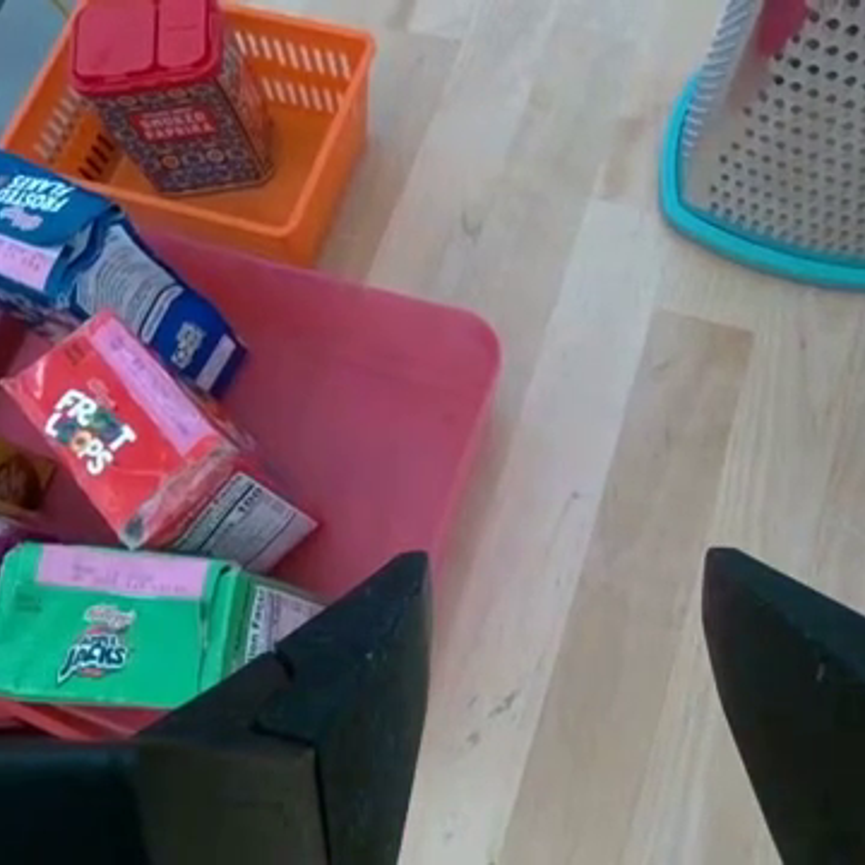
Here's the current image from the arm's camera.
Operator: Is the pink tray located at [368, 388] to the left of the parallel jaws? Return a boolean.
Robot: True
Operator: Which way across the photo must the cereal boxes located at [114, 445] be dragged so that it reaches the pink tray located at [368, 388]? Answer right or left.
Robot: right
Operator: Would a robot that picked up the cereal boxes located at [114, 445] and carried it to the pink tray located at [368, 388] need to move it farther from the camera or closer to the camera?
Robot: farther
